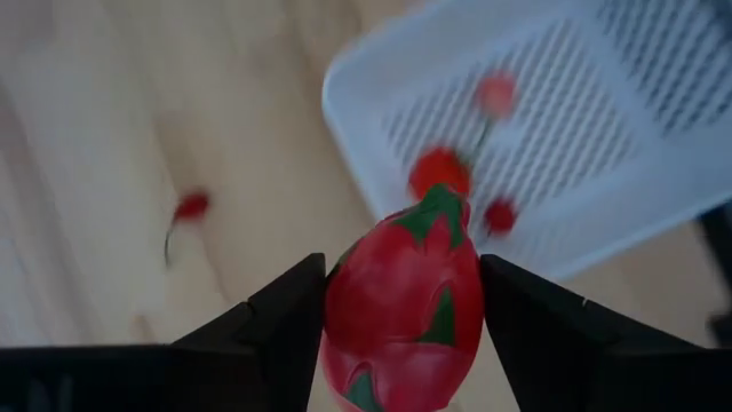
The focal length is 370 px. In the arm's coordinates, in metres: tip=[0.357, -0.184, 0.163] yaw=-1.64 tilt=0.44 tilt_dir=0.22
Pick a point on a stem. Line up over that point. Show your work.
Stem: pixel (167, 238)
Going straight down, the gripper lands at: (402, 274)
Offset right in the image ~ -0.198 m
Offset up in the image ~ 0.010 m
Image right, in the arm's axes = (cos(yaw), sin(yaw)) = (cos(-1.64), sin(-1.64)) = (-0.069, -0.998)
Image up, in the arm's axes = (-sin(yaw), cos(yaw)) = (0.998, -0.069)
Move = offset right * image right + offset up * image up = -0.198 * (-0.069, -0.998) + 0.010 * (0.998, -0.069) = (0.024, 0.197) m
Target = tip + move = (0.357, -0.184) + (0.024, 0.197) = (0.381, 0.013) m
Distance to move = sqrt(0.024**2 + 0.197**2) = 0.198 m
Already lined up (within 0.02 m)? 0.198 >= 0.02, so no
